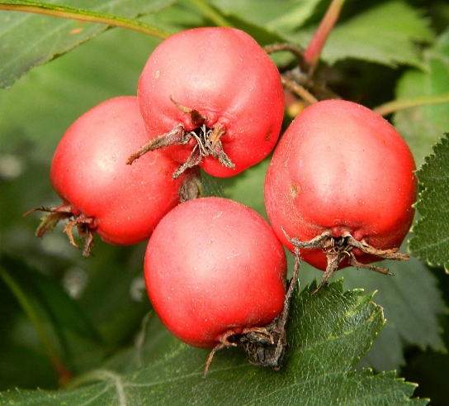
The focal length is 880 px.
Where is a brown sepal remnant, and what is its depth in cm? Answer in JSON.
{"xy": [264, 336], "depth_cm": 8.7}
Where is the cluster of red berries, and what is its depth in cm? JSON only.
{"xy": [222, 236], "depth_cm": 8.5}
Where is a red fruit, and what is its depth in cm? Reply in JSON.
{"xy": [341, 186], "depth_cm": 8.3}
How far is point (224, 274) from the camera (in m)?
0.084
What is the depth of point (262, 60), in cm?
8.9
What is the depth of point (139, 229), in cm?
9.6
